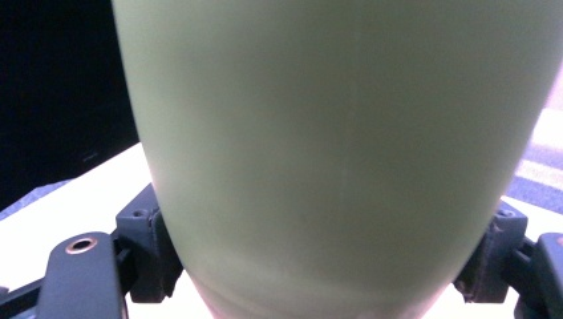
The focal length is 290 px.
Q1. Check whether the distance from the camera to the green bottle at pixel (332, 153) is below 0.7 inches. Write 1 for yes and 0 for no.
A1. 0

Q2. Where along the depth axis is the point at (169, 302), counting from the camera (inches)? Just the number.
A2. 10.5

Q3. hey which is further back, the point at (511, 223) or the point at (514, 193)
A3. point at (514, 193)

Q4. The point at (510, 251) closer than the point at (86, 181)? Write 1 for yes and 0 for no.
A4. 1

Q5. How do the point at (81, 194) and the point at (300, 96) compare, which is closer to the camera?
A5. point at (300, 96)

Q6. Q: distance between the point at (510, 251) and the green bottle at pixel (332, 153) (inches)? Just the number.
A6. 2.3

